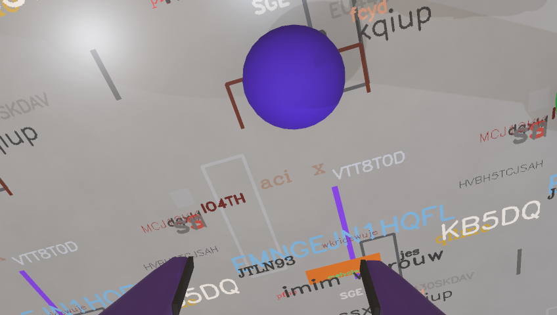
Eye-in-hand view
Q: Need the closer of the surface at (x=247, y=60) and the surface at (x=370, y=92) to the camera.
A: The surface at (x=247, y=60) is closer.
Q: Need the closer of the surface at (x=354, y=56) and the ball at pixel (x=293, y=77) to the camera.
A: The ball at pixel (x=293, y=77) is closer.
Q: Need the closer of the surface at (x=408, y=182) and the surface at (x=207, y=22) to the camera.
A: The surface at (x=207, y=22) is closer.
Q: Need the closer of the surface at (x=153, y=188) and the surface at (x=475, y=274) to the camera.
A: The surface at (x=153, y=188) is closer.
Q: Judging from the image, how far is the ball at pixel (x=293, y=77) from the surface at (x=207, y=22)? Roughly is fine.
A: Somewhere around 9 centimeters.
